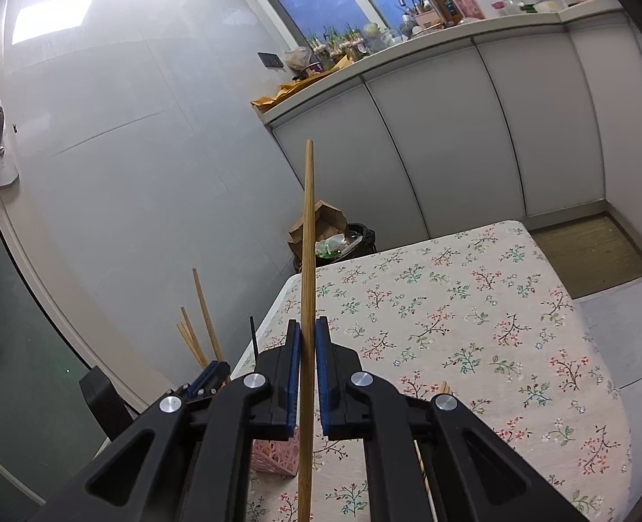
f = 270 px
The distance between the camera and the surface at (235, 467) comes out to 4.4 cm.
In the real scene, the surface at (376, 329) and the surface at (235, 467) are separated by 40.3 cm, point to point.
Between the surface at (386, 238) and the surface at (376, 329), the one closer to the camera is the surface at (376, 329).
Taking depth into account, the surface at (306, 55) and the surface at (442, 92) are 87.9 cm apart.
